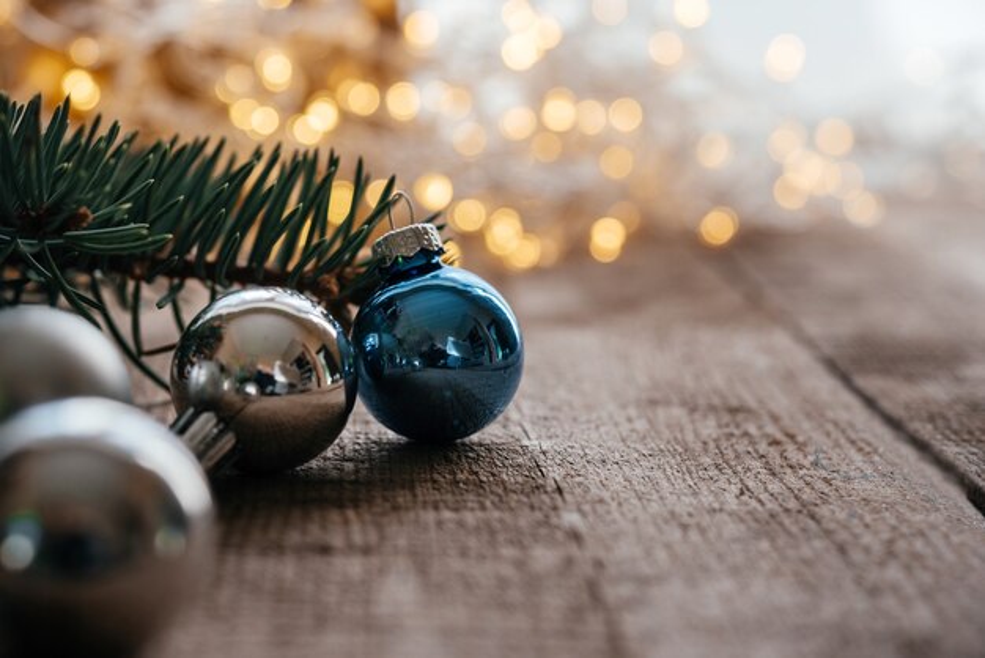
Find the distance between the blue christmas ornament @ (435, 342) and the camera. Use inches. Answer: 12.2 inches
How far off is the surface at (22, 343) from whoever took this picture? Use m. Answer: 0.276 meters
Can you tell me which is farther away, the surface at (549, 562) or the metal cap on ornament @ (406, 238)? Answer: The metal cap on ornament @ (406, 238)
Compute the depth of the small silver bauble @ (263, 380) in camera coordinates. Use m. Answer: 0.292 meters
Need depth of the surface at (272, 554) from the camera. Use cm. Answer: 27.1 centimeters
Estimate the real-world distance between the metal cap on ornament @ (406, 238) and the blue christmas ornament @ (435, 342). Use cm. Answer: 2.0 centimeters
